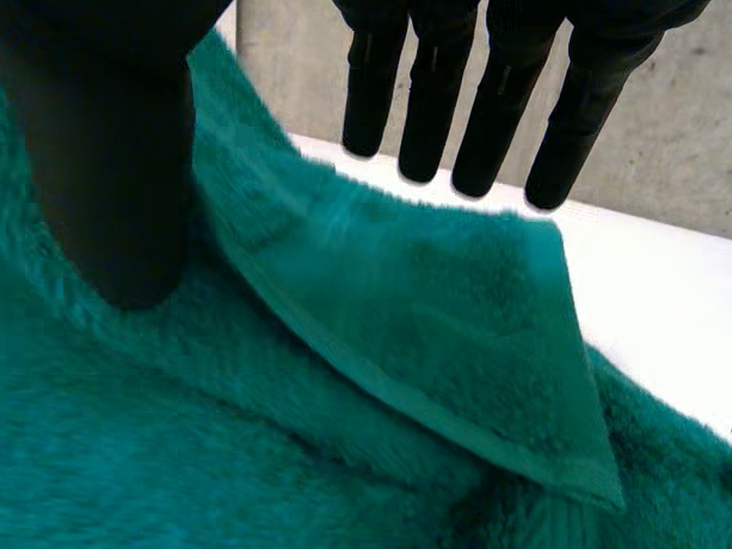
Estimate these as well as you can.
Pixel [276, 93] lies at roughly 82.5 cm from the camera.
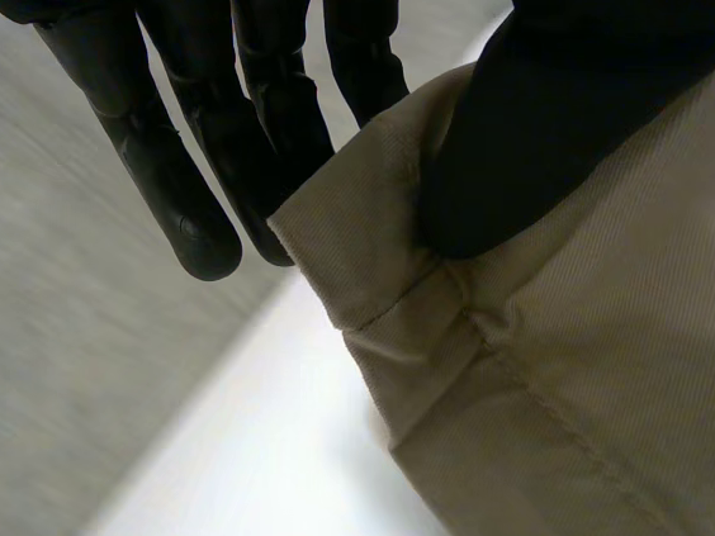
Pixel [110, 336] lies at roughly 57.2 cm from the camera.
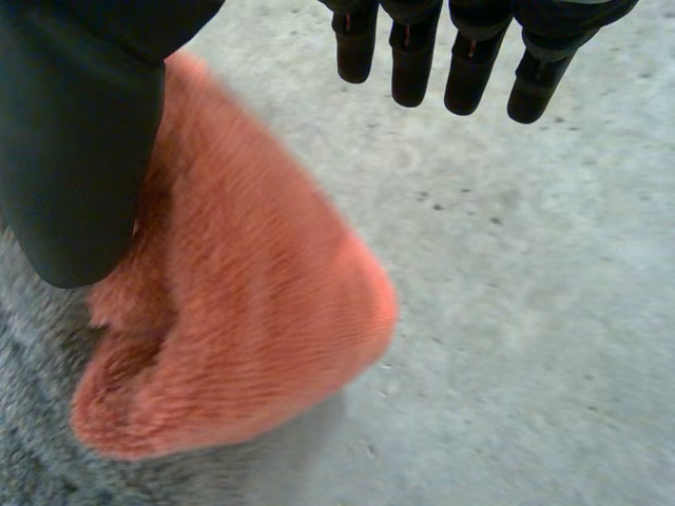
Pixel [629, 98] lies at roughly 49.3 cm from the camera.
